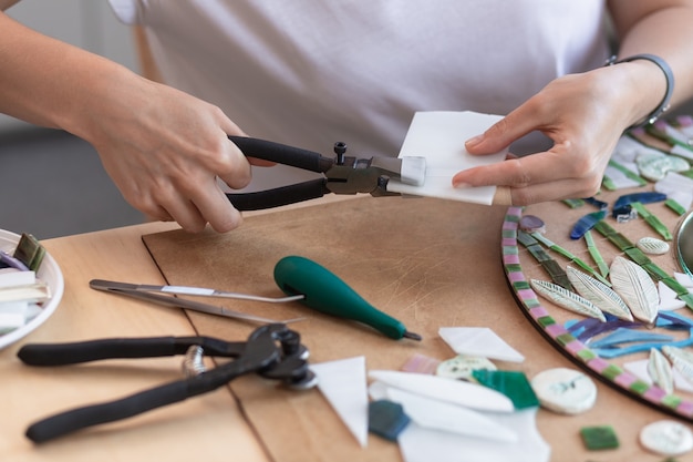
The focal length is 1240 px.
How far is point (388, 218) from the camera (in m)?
0.987
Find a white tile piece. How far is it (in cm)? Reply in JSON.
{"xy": [446, 390], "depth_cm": 78.4}
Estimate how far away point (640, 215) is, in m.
0.986
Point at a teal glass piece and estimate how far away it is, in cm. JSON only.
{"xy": [509, 386], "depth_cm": 79.0}
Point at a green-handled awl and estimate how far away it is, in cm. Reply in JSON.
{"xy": [333, 296], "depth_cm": 84.2}
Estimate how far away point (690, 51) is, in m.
1.051
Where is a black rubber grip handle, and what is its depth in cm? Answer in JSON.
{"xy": [136, 402], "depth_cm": 73.6}
